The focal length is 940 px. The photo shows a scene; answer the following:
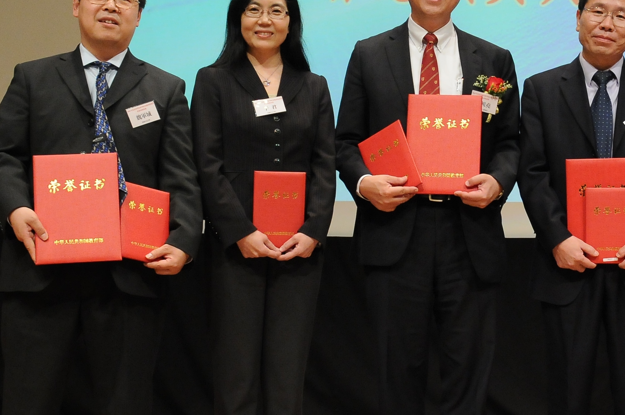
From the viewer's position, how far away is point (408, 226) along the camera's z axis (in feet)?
8.44

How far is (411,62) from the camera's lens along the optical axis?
2705 mm

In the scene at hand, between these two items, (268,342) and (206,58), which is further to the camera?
(206,58)

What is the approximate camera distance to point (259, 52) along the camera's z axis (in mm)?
2737

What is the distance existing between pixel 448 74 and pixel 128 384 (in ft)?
4.04

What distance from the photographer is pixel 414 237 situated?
2.58 meters

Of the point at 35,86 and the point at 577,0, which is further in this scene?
the point at 577,0

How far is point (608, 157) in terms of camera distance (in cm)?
264

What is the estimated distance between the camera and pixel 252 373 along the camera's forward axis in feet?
8.64

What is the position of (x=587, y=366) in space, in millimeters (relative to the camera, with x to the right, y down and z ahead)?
(778, 451, 2605)

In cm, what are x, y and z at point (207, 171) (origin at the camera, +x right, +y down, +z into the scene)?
(-29, -10, 266)

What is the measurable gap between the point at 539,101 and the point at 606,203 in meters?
0.39

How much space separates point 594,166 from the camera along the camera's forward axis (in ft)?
8.48

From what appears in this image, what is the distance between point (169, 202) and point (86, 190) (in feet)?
0.80

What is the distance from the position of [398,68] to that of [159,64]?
1832 mm

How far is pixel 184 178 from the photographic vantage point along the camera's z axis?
8.68ft

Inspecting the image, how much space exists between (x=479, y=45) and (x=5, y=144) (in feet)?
4.41

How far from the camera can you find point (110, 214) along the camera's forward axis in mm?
2481

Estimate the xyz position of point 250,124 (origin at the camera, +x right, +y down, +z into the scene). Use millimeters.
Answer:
(-172, -235, 2682)

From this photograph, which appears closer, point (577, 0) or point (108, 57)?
point (108, 57)

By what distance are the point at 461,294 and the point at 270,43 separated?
2.95 feet
